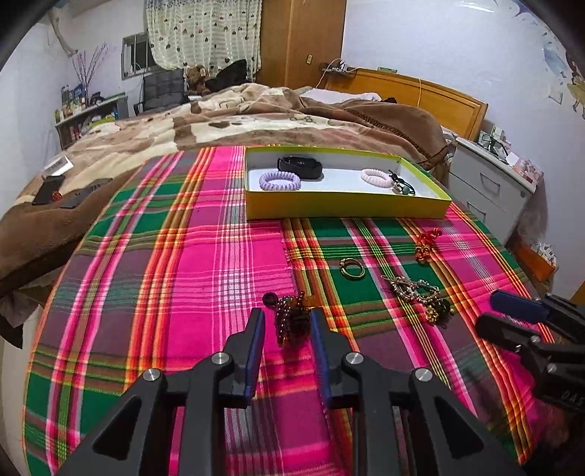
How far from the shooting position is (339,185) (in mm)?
317

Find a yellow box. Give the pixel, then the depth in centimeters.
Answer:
[344,208], 25.1 centimeters

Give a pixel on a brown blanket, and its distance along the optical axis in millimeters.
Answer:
[179, 131], 698 millimeters

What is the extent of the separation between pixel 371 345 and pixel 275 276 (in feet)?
0.303

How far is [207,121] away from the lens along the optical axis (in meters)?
0.861

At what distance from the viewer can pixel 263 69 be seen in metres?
1.990

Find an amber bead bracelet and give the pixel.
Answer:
(290, 318)

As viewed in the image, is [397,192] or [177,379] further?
[397,192]

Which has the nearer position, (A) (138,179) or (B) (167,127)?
(A) (138,179)

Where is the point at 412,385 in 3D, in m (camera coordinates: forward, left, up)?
(0.058, -0.042, -0.049)

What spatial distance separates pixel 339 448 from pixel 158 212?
0.285 m

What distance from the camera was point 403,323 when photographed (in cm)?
15.6

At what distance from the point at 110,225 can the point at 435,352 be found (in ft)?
1.169

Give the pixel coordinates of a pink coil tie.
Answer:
(374, 176)

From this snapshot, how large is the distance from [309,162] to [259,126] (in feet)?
1.686

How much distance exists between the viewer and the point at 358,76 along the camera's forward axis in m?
1.523

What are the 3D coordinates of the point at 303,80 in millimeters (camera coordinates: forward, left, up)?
(1747, -105, 1449)

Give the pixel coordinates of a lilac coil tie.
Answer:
(279, 179)

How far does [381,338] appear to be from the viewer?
146 millimetres

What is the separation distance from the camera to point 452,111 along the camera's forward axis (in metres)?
0.956

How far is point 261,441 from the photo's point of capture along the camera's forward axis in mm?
88

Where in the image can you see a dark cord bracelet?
[402, 185]

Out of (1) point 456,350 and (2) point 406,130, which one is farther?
(2) point 406,130
